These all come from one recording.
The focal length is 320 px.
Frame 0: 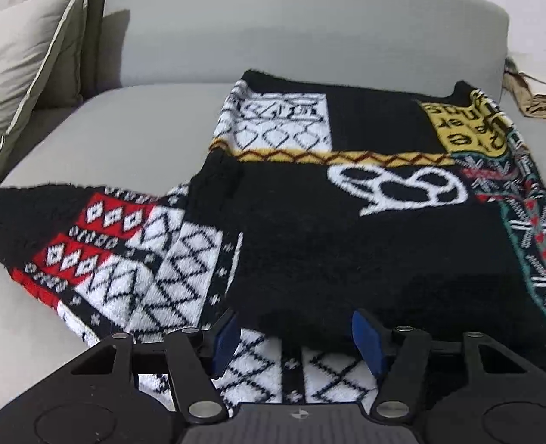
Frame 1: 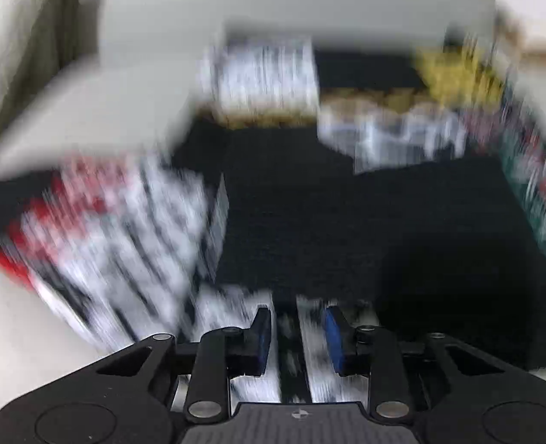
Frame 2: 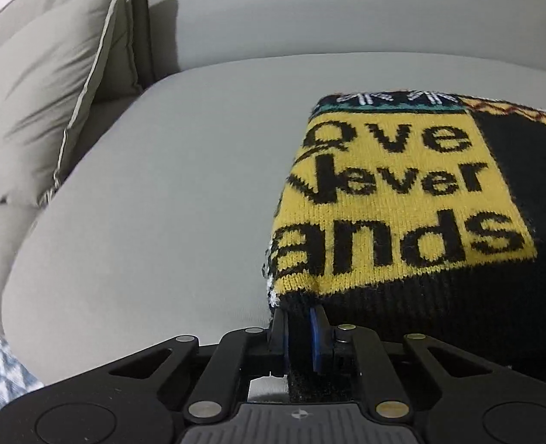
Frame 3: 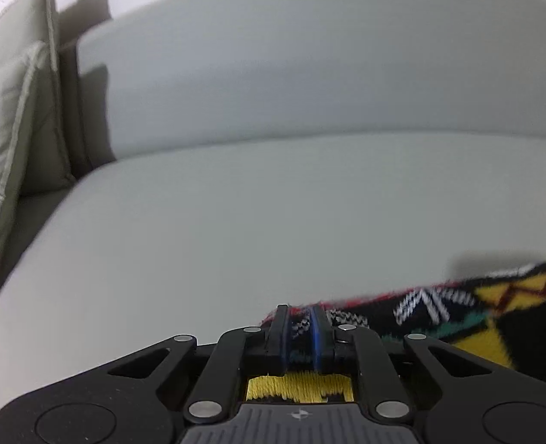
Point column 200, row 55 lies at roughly 44.6 cm from the camera.
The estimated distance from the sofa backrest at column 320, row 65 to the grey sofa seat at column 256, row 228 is 25.6 cm.
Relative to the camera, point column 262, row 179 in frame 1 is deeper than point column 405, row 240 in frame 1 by 5.3 cm.
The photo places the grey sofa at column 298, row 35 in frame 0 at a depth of 54.1 cm.
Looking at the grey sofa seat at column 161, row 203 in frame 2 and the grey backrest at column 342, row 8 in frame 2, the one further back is the grey backrest.
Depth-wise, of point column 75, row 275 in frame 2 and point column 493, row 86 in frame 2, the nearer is point column 75, row 275 in frame 2.
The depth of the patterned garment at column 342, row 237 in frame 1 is 21.4 cm.
